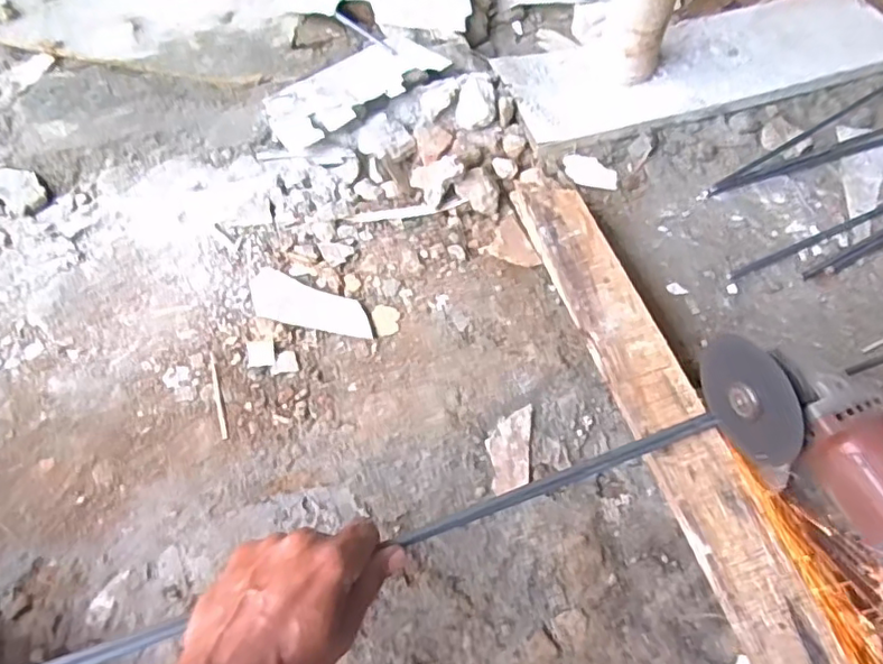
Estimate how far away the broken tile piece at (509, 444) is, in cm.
56.8
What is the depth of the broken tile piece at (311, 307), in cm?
62.9
